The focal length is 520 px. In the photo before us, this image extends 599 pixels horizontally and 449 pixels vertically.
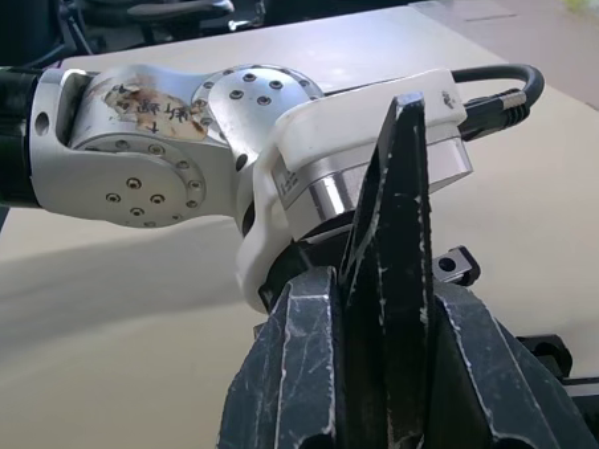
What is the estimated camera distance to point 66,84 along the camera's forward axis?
206 mm

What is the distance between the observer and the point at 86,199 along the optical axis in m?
0.213

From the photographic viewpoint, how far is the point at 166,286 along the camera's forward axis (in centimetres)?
26.2

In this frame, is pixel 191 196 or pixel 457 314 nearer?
pixel 457 314

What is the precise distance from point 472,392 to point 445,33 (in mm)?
531

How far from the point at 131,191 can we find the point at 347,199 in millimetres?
112

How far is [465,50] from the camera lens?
0.477 m

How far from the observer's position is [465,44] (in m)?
0.494

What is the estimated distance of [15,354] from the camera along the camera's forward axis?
0.786 ft

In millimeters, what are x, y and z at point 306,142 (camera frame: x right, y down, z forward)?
(2, -21, 133)

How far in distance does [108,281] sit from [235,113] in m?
0.120

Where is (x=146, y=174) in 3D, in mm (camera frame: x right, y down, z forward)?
(-59, -19, 206)

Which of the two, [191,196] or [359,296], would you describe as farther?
[191,196]

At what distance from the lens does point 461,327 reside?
0.069m

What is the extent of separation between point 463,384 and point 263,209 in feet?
0.366

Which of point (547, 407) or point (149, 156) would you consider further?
point (149, 156)

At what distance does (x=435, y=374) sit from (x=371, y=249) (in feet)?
0.064

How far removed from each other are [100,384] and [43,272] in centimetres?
9.4

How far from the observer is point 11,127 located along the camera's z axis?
19.9cm

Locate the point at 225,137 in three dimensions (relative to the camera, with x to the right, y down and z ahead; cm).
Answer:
(-2.8, -3.4, 20.5)

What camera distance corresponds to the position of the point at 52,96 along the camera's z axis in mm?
201
